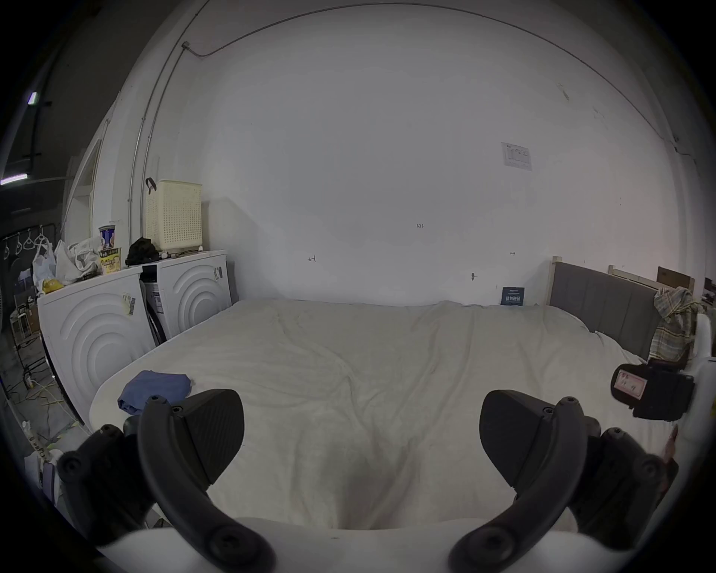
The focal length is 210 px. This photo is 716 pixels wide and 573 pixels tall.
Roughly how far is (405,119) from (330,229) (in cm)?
83.5

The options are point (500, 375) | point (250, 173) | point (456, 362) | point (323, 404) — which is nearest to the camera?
point (323, 404)

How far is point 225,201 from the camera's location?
1.296m

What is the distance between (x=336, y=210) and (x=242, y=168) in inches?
31.73

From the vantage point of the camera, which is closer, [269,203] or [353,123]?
[353,123]

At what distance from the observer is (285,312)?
3.426 feet

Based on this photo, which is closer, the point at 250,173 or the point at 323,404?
the point at 323,404

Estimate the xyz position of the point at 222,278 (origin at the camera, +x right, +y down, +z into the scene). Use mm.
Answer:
(-898, -60, 1227)

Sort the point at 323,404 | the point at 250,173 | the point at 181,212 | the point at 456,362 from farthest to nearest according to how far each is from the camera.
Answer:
1. the point at 250,173
2. the point at 181,212
3. the point at 456,362
4. the point at 323,404

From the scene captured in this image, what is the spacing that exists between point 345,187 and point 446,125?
0.748 metres

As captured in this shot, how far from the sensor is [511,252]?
3.571 feet

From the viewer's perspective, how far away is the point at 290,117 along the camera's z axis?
1.086 m

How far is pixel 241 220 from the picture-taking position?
1.309m

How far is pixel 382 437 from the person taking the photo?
0.366 metres

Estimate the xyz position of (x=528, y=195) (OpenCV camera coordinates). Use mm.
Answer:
(1079, -580, 981)

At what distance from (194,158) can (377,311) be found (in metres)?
1.964

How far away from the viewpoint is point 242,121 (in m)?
1.124

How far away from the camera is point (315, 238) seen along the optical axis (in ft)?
4.134

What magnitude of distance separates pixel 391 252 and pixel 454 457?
105.4cm

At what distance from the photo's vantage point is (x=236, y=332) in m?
0.792

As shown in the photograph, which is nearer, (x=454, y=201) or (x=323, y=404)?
(x=323, y=404)

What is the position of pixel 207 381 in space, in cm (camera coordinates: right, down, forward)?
(-44.5, 27.9, 48.5)

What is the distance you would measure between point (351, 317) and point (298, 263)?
1.783 feet
